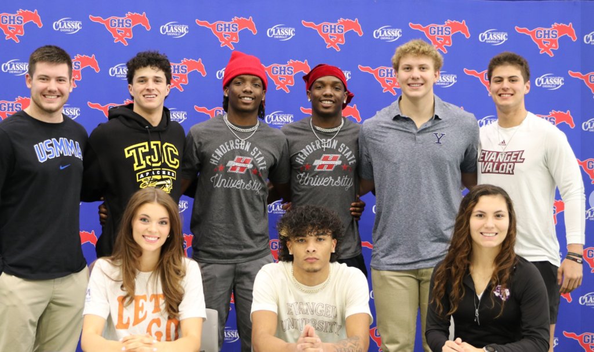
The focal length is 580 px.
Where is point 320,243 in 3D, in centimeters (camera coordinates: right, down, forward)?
(12, 33, 282)

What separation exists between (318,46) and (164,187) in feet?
6.23

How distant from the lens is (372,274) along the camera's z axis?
3.36 m

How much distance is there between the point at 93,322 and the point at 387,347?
159 cm

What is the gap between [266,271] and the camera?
287 centimetres

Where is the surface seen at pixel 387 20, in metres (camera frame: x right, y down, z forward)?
(0.71, -1.22, 4.49)

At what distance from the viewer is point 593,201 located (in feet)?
15.0

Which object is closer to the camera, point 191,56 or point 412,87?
point 412,87

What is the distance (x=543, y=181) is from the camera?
3.22m

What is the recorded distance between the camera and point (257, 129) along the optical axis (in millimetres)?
3582

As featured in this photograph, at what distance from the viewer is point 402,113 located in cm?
338

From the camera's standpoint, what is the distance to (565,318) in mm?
4598

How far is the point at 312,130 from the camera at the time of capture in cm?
370

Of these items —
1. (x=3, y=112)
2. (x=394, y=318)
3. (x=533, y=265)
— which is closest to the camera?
(x=533, y=265)

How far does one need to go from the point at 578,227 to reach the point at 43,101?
2.97 metres

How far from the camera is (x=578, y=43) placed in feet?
15.0

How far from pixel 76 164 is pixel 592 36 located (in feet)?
13.0

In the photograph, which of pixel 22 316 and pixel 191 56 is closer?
pixel 22 316

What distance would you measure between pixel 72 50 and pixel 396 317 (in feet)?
10.1

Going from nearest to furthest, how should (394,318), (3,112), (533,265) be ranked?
1. (533,265)
2. (394,318)
3. (3,112)

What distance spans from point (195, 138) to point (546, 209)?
2072mm

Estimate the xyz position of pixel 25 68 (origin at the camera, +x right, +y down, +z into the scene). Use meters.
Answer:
(-2.05, -0.81, 4.34)

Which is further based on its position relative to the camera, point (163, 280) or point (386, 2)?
point (386, 2)
